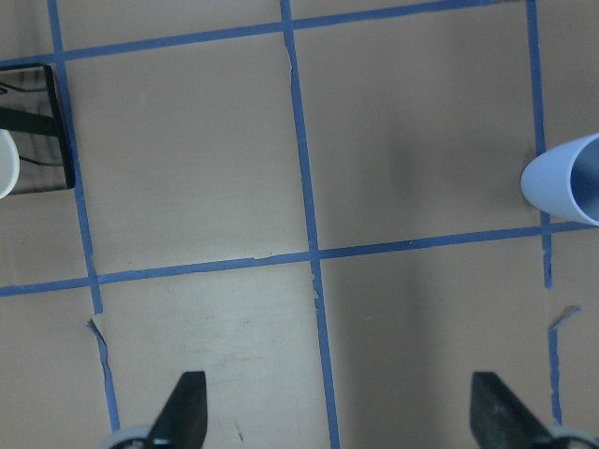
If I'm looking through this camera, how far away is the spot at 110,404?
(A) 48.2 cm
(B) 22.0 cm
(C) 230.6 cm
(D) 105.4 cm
A
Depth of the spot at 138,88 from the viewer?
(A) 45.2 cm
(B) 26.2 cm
A
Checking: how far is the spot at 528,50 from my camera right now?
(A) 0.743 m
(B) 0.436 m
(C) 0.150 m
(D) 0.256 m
B
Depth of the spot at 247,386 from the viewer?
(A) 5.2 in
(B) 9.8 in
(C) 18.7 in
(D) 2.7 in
C
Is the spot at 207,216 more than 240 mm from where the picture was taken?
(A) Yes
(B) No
A
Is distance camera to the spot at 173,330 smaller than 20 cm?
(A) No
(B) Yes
A
